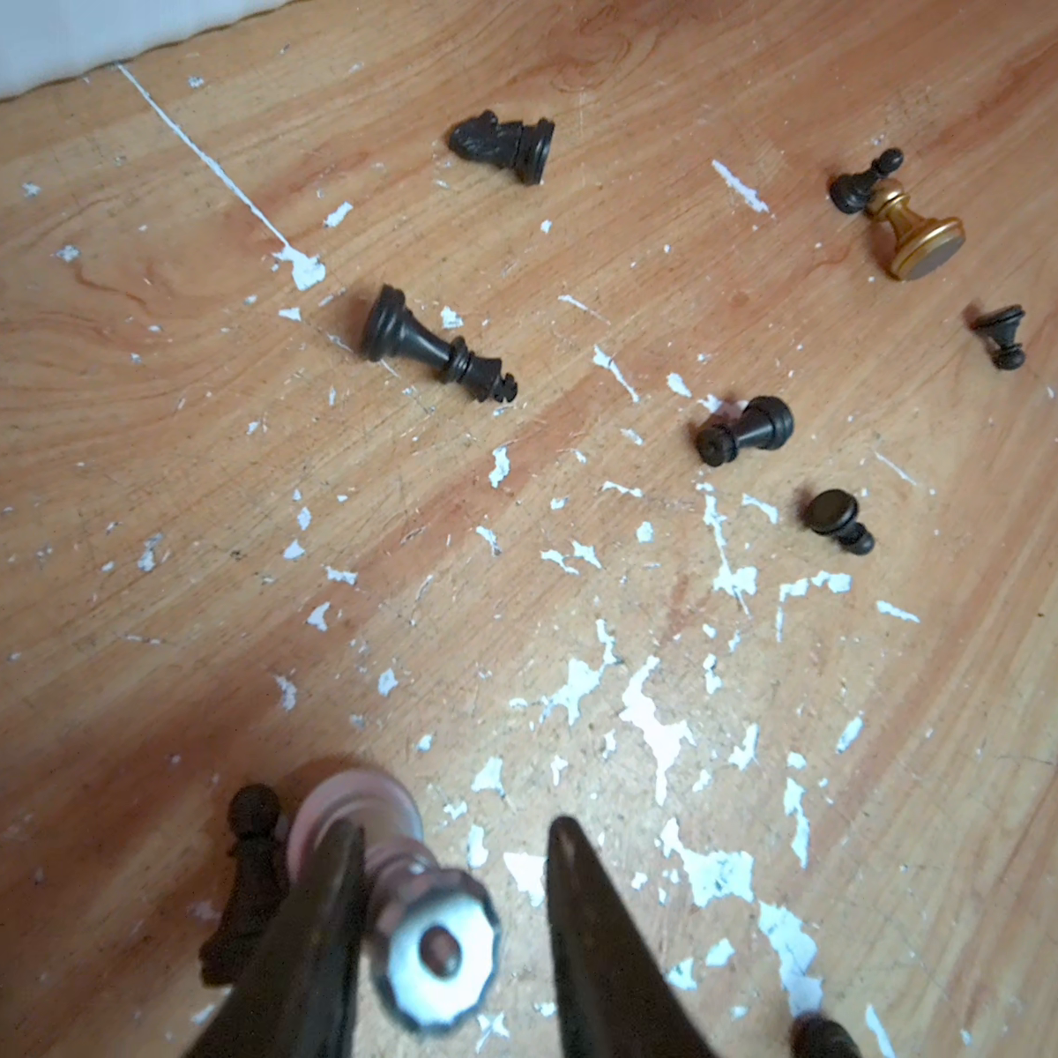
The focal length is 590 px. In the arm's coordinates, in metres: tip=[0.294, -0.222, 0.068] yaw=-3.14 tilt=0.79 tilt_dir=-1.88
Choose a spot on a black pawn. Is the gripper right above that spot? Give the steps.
Black pawn: at (252, 880)
Where the gripper would land: (453, 847)
Error right in the image ≈ -0.031 m
Error up in the image ≈ -0.013 m
Image right, in the arm's axes = (cos(yaw), sin(yaw)) = (cos(-3.14), sin(-3.14)) = (-1.000, -0.002)
Image up, in the arm's axes = (-sin(yaw), cos(yaw)) = (0.002, -1.000)
Move = error right × image right + error up × image up = -0.031 × (-1.000, -0.002) + (-0.013) × (0.002, -1.000) = (0.031, 0.013) m
Goal = tip + move = (0.294, -0.222) + (0.031, 0.013) = (0.325, -0.209) m
Distance to move = √(0.031² + 0.013²) = 0.034 m
Lined up (within 0.02 m)? 0.034 ≥ 0.02, so no
